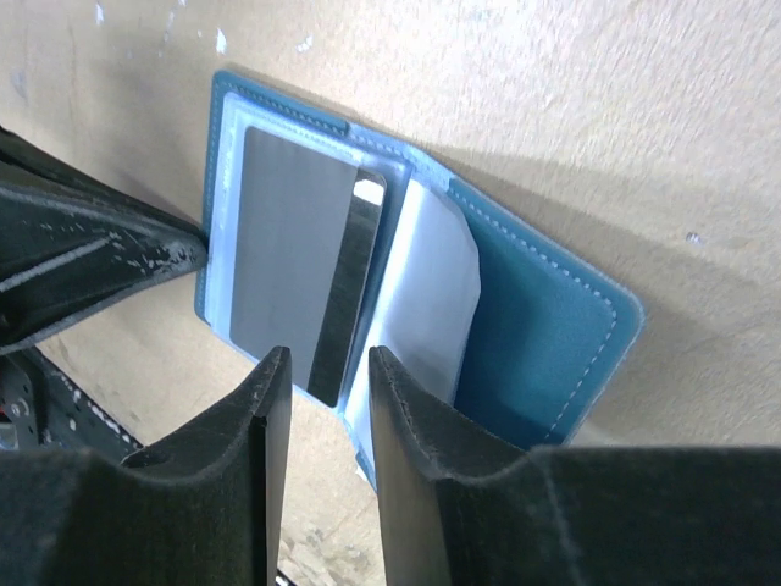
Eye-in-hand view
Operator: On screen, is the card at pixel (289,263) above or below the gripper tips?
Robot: Above
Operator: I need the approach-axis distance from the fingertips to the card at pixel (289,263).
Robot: 4.0 cm
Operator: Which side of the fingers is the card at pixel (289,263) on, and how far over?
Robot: Left 1.3 cm
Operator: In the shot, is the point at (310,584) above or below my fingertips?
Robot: Below
